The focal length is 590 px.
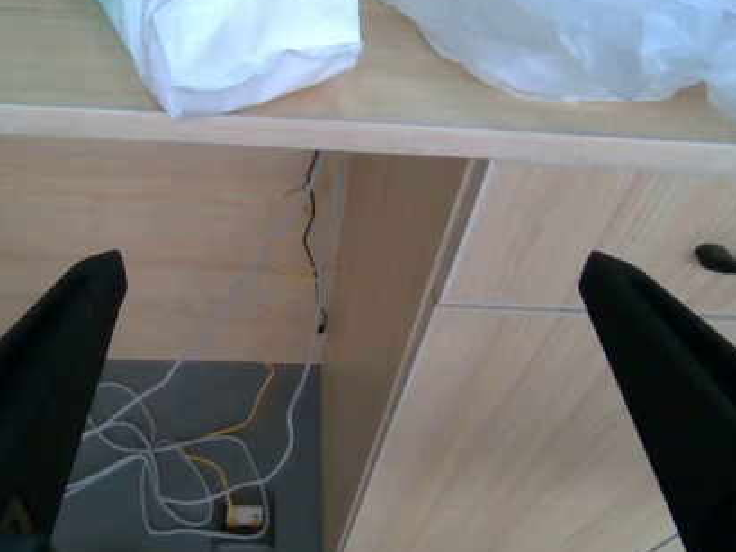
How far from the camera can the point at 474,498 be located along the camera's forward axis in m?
0.718

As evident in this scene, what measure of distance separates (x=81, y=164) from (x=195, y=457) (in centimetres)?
60.2

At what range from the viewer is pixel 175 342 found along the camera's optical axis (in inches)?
48.53

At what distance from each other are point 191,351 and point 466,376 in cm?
88.8

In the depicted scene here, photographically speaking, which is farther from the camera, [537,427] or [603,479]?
[603,479]

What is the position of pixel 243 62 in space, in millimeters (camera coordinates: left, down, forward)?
(61, -105, 289)

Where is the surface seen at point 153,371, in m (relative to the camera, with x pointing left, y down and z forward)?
(0.468, 0.208, 1.256)

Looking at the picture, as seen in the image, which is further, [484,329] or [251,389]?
[251,389]

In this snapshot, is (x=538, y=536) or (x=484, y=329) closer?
(x=484, y=329)

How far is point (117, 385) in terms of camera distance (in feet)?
4.016

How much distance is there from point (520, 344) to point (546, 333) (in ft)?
0.069

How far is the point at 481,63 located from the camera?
1.134ft

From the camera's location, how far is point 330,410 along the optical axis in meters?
1.052

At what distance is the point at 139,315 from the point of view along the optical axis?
1159 mm

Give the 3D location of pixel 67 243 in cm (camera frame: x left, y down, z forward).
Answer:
(53.0, -5.7, 100.4)

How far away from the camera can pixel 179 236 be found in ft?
3.332

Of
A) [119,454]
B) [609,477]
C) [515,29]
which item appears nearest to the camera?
[515,29]

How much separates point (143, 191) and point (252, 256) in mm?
225

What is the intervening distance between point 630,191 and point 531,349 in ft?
0.530

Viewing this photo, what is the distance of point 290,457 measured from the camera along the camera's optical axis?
3.880ft

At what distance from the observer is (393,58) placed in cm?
36.2

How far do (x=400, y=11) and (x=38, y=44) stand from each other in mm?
223

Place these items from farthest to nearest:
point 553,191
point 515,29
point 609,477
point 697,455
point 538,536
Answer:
point 538,536
point 609,477
point 553,191
point 515,29
point 697,455
